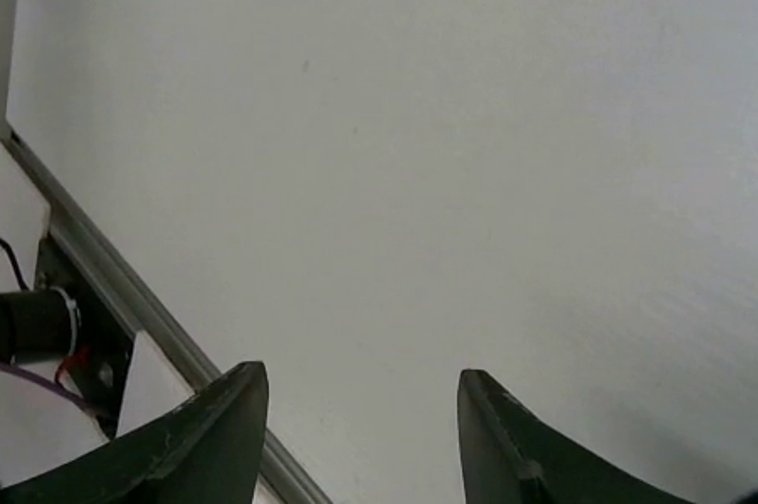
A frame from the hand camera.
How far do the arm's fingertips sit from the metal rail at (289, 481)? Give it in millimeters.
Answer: roughly 262 millimetres
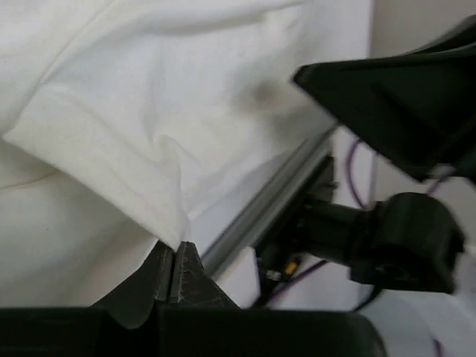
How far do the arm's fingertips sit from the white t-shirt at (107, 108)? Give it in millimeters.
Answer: roughly 74 millimetres
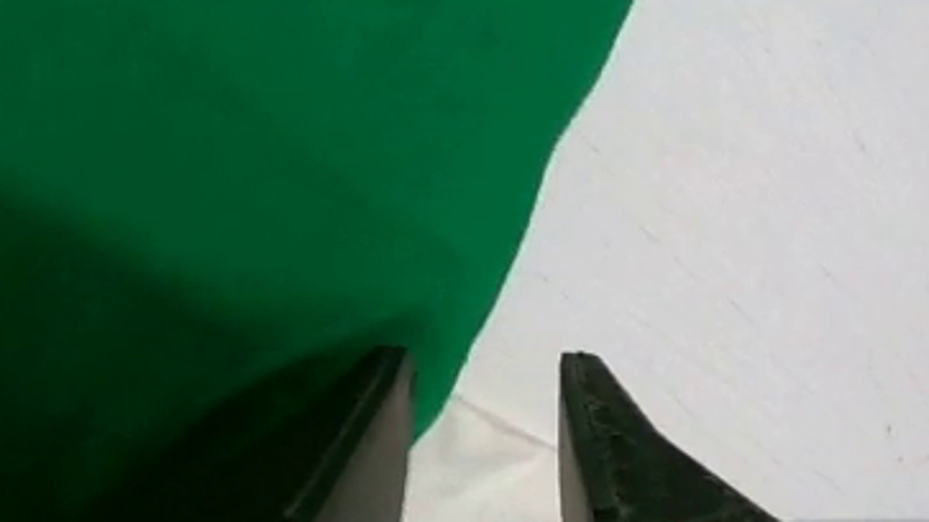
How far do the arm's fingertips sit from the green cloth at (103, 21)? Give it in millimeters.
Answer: roughly 73 millimetres
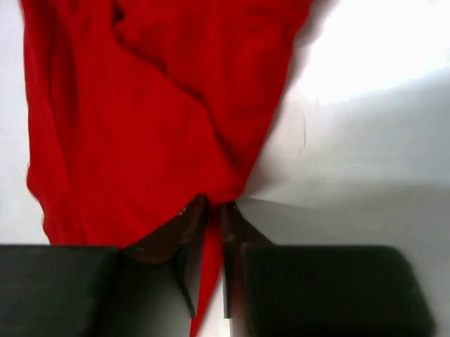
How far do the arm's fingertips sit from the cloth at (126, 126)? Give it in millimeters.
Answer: roughly 83 millimetres
